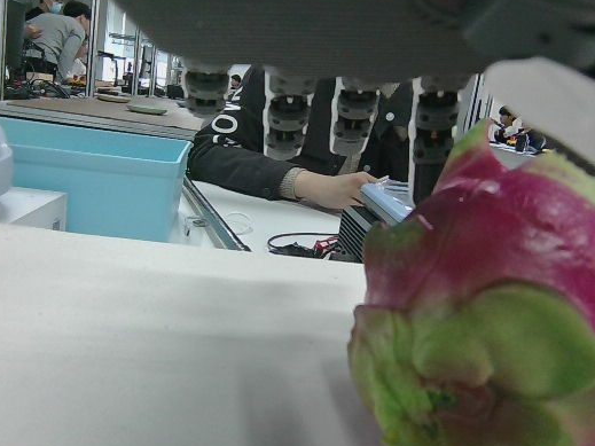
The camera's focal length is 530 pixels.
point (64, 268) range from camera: 255 millimetres
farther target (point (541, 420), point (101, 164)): point (101, 164)
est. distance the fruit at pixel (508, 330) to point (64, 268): 212 millimetres
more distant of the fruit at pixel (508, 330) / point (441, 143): point (441, 143)
